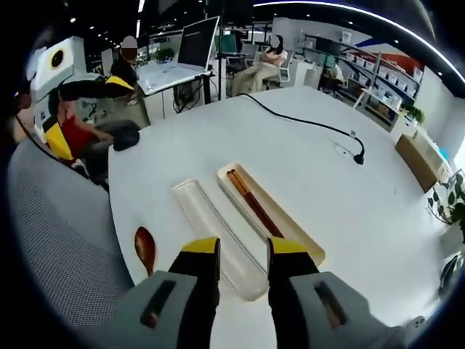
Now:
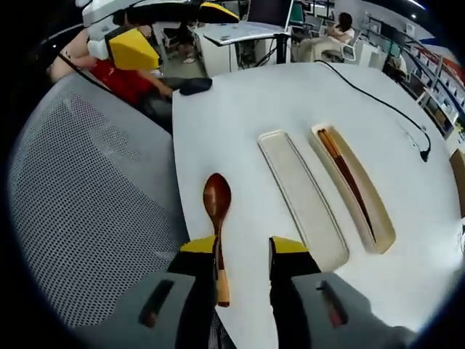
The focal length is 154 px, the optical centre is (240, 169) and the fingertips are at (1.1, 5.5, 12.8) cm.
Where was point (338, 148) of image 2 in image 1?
[247, 185]
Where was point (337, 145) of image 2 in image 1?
[246, 183]
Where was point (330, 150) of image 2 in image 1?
[240, 188]
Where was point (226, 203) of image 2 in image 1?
[152, 251]
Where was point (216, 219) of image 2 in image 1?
[147, 264]
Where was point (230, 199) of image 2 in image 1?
[155, 247]
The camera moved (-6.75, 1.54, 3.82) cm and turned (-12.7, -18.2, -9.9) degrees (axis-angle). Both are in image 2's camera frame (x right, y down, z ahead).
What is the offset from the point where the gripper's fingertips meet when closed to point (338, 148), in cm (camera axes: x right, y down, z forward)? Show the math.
Same point in image 1: (247, 185)
Lens distortion: too large to triangulate
Depth by eye ~ 22.5 cm
Right of the camera ~ 16.8 cm
Down from the camera ~ -3.6 cm
Offset = (right, down, depth) - fingertips = (16.8, -3.6, 22.5) - (1.1, 5.5, 12.8) = (15.7, -9.1, 9.7) cm
Is that point where the fingertips would close? no
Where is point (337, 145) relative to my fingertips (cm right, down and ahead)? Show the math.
Same point in image 1: (246, 183)
Lens distortion: too large to triangulate
Depth by eye ~ 22.7 cm
Right of the camera ~ 16.8 cm
Down from the camera ~ -4.1 cm
Offset = (right, down, depth) - fingertips = (16.8, -4.1, 22.7) - (1.1, 5.5, 12.8) = (15.7, -9.6, 9.9) cm
Is that point where the fingertips would close? no
